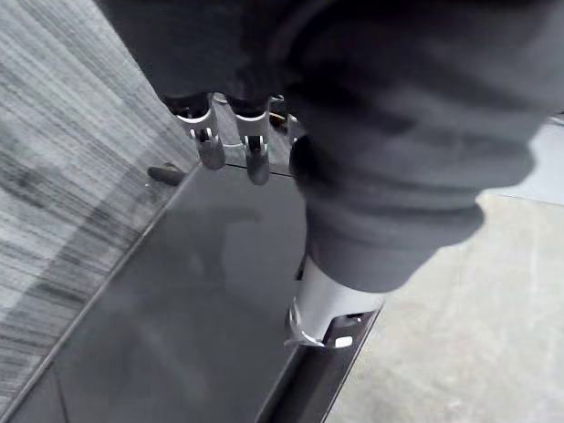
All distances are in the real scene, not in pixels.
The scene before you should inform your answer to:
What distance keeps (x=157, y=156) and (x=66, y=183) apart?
0.18 m

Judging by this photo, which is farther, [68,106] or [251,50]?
[68,106]

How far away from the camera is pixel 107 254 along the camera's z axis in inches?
24.82

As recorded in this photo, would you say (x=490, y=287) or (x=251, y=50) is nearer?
(x=251, y=50)

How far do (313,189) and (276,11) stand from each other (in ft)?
0.13

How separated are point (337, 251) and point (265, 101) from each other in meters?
0.08

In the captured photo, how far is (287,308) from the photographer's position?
0.23m

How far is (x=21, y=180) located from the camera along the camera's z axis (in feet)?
1.66

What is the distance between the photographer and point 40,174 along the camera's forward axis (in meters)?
0.52

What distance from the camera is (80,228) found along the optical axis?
0.58m

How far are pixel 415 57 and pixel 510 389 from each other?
173 mm

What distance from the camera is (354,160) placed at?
60mm

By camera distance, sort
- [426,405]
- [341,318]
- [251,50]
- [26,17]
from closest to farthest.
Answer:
1. [251,50]
2. [341,318]
3. [426,405]
4. [26,17]

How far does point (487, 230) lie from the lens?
7.03 inches

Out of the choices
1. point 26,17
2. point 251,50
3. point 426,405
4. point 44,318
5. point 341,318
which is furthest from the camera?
point 44,318

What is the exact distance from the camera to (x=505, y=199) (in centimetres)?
18.4

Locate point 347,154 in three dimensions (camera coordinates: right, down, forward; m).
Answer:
(0.014, -0.012, 0.061)

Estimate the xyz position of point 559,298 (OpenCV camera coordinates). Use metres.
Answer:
(0.151, 0.047, 0.143)

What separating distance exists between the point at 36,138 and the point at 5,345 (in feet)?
1.33

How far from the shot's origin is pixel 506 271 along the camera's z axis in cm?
16.2

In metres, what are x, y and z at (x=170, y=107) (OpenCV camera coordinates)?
(-0.052, -0.048, 0.132)

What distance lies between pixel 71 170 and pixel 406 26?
66.0 cm

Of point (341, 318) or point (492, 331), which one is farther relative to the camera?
point (492, 331)
